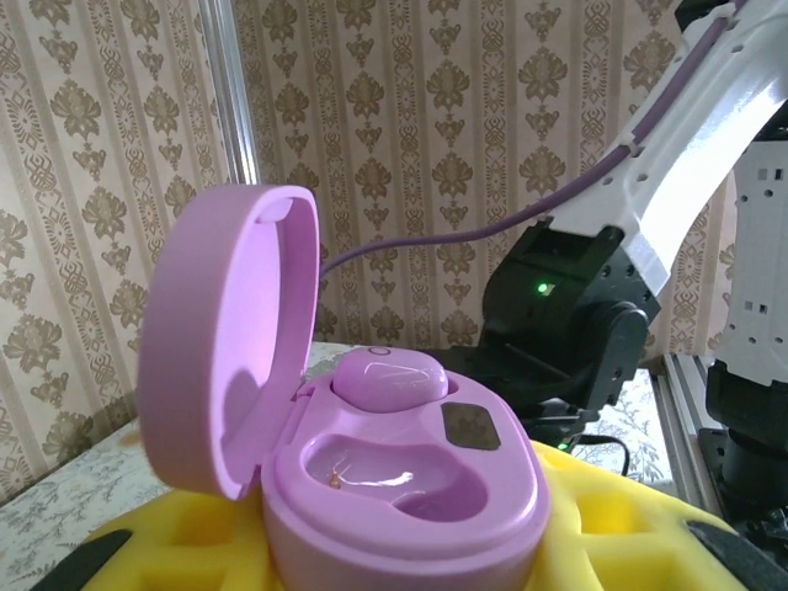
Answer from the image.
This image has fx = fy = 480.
If image x increased to the left instead, would the x of the earbud at [376, 378] minus the x of the lid be positive or negative?
negative
In a pixel editor, which arrow, left or right, would you hold to drag a marker placed on the lid over to the earbud at [376, 378]?
right
